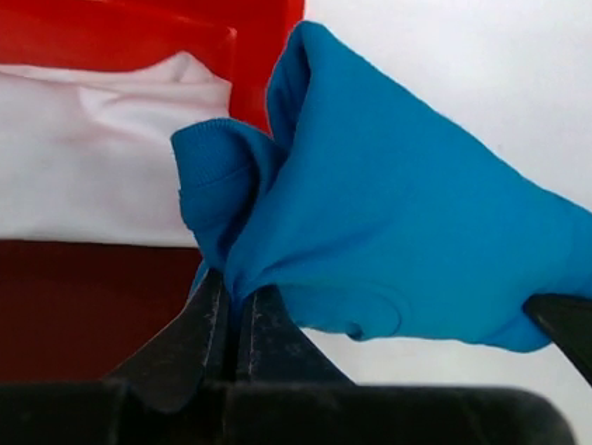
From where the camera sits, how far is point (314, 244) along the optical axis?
14.1 cm

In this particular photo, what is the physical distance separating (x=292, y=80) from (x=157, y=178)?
22.5 centimetres

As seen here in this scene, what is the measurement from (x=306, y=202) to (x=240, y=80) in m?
0.273

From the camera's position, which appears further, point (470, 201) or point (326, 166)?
point (470, 201)

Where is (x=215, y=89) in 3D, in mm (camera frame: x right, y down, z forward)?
(-57, -93, 382)

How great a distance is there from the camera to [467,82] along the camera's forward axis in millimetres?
502

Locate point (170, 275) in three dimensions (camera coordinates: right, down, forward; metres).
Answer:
(-0.083, 0.035, 0.357)

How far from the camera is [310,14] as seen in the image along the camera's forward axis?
17.00 inches

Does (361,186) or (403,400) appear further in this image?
(361,186)

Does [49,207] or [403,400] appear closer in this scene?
[403,400]

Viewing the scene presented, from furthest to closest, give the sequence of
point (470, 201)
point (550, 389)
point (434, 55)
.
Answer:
point (550, 389)
point (434, 55)
point (470, 201)

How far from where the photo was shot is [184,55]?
14.88 inches

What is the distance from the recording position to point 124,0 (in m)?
0.361

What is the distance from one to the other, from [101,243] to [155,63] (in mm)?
132

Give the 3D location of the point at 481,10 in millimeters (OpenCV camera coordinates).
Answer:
(168, -193, 506)

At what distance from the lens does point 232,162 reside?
0.132m

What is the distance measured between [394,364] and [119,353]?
24.4 cm

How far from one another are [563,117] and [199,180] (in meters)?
0.520

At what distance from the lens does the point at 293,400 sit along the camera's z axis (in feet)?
0.110

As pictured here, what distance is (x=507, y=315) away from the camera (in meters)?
0.290

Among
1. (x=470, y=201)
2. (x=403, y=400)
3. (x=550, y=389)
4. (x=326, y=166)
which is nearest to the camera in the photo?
(x=403, y=400)

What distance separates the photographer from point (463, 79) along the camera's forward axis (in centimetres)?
50.0

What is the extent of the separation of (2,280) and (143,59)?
0.173m
